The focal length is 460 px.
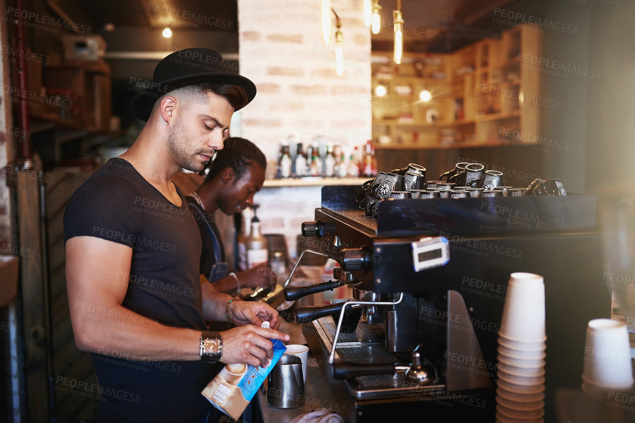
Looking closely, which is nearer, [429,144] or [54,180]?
[54,180]

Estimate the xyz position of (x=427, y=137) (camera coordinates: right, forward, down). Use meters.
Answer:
(1.69, 7.06, -1.14)

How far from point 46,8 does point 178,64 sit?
11.4 feet

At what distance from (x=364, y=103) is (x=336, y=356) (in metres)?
2.25

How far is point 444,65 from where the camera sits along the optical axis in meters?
6.81

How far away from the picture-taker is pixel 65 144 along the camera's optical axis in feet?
14.5

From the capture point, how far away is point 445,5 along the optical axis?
517 cm

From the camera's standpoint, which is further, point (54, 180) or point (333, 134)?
point (333, 134)

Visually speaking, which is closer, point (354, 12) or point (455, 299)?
point (455, 299)

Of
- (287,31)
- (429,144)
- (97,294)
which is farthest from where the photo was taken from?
(429,144)

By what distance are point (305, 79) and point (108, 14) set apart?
312 centimetres

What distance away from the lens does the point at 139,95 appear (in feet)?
4.34

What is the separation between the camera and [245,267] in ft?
9.27

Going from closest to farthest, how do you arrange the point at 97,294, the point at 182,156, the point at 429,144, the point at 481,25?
the point at 97,294, the point at 182,156, the point at 481,25, the point at 429,144

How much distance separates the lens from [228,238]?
3.18 meters

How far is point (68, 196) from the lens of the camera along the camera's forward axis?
8.10 feet

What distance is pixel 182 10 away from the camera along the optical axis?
4.60 meters

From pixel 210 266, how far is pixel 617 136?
335 cm

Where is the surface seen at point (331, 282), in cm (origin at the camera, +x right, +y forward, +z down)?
(4, 133, 21)

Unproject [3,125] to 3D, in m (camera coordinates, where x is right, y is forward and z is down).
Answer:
(-1.54, 2.25, -0.42)

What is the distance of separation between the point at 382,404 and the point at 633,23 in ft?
12.1

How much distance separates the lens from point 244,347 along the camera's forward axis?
3.67ft

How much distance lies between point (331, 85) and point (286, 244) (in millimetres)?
1110
